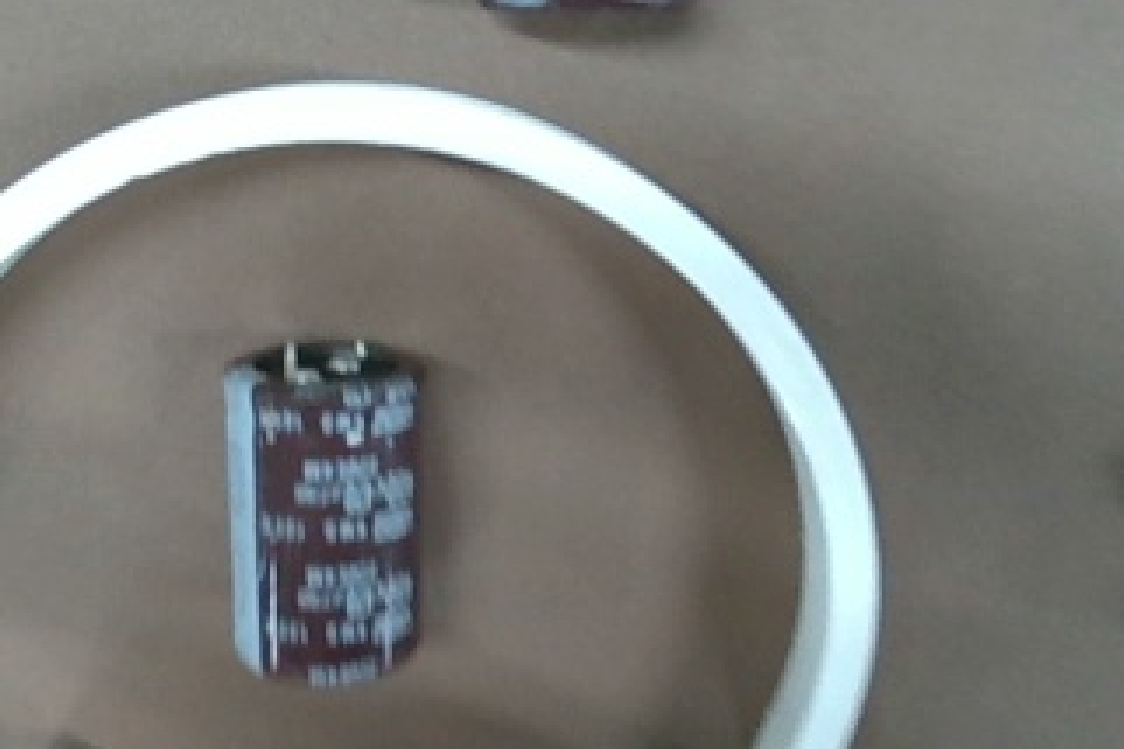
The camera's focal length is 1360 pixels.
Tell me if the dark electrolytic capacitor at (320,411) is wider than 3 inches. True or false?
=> False.
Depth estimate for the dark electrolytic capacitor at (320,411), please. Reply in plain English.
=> About 7.6 inches.
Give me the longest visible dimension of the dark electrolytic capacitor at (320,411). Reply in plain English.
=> I'd guess 2.1 inches.
